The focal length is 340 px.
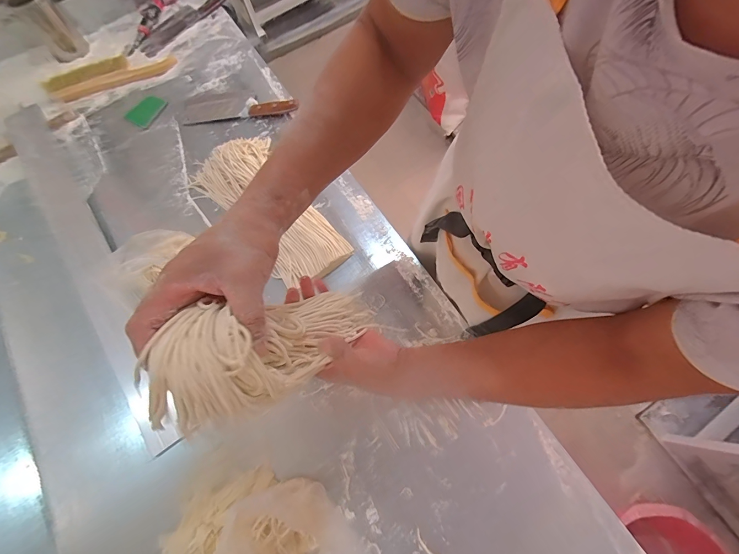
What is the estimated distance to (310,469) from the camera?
23.04 inches

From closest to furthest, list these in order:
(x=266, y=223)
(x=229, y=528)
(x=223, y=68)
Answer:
(x=266, y=223) → (x=229, y=528) → (x=223, y=68)

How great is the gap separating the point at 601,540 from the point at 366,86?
719mm

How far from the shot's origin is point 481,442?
0.578 metres

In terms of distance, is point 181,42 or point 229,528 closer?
point 229,528

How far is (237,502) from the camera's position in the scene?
544mm

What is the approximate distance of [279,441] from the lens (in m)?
0.598

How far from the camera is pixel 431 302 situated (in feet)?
2.186

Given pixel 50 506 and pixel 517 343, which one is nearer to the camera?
pixel 517 343

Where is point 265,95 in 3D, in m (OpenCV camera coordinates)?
(-0.275, -0.480, 0.897)

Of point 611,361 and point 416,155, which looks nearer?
point 611,361

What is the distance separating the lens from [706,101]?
0.506 ft

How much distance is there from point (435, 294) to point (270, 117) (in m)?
0.626

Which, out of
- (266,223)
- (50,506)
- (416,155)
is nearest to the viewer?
(266,223)

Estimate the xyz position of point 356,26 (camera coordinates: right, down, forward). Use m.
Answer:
(-0.013, -0.256, 0.347)

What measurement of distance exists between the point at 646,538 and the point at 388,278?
58.40 inches

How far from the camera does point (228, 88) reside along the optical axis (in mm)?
944

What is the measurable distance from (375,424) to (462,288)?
0.926 feet

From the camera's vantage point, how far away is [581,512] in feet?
1.749

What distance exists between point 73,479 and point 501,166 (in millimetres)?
893

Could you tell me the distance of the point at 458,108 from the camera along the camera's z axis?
5.595 ft

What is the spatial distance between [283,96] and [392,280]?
595 millimetres

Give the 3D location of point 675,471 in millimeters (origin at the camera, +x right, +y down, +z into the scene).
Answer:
(1082, 686, 1198)
